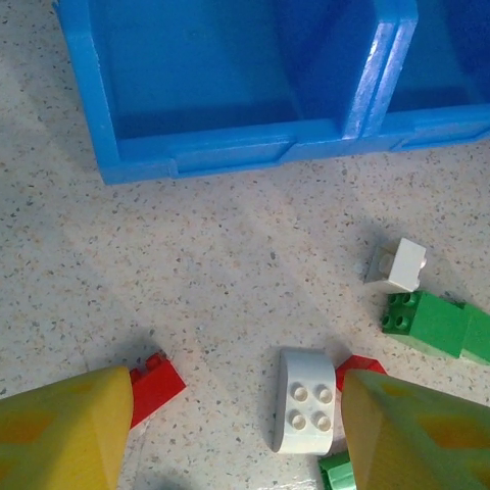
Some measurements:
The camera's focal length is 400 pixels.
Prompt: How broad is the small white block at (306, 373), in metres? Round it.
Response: roughly 0.04 metres

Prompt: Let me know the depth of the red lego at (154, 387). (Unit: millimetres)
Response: roughly 217 millimetres

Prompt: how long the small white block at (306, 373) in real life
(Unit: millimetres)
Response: roughly 62 millimetres

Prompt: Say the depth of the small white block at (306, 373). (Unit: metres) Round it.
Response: roughly 0.25 metres

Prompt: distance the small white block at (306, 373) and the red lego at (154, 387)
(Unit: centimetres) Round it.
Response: roughly 9 centimetres

